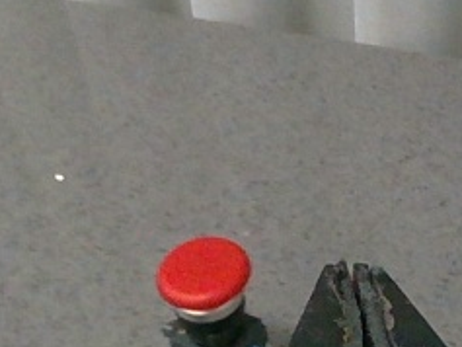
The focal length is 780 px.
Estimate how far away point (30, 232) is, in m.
0.47
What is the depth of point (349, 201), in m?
0.46
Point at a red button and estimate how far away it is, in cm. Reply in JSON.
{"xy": [203, 275], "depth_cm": 30.8}
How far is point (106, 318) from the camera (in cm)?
40.0
